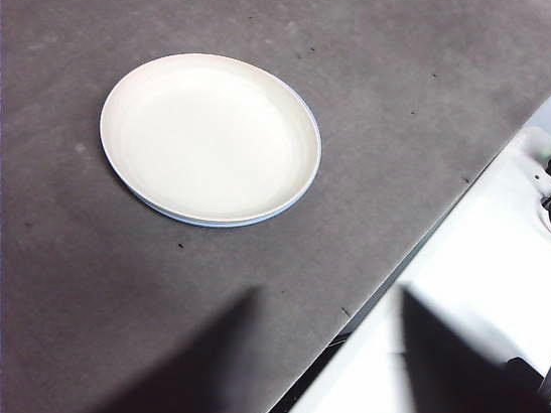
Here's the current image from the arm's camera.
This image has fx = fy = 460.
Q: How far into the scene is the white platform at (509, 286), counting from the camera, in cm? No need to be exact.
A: Around 47 cm
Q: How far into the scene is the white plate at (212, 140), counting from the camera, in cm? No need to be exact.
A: Around 47 cm
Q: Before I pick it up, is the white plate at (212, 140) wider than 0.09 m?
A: Yes
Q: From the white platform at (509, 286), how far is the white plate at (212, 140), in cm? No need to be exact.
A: Around 34 cm
